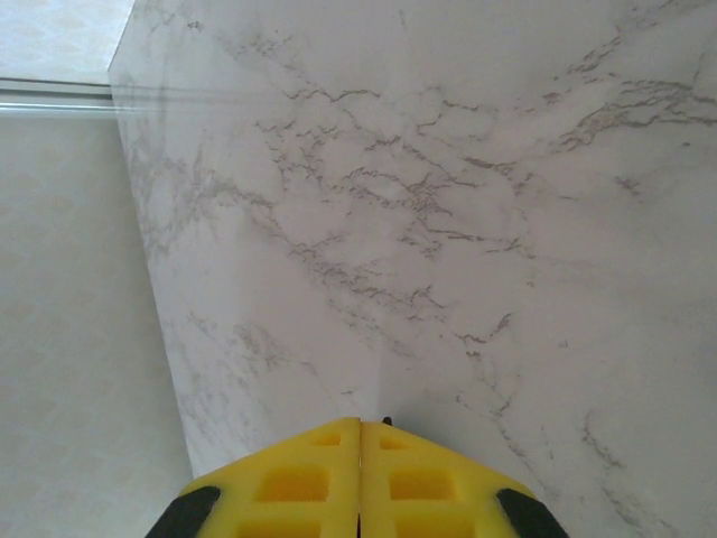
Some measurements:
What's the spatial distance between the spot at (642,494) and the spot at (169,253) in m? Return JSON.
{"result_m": 0.493}
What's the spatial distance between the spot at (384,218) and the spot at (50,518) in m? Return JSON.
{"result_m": 0.677}
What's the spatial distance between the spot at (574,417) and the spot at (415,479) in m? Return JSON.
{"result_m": 0.102}
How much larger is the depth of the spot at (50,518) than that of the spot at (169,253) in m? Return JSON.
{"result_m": 0.080}
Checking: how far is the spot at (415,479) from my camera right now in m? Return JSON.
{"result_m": 0.072}
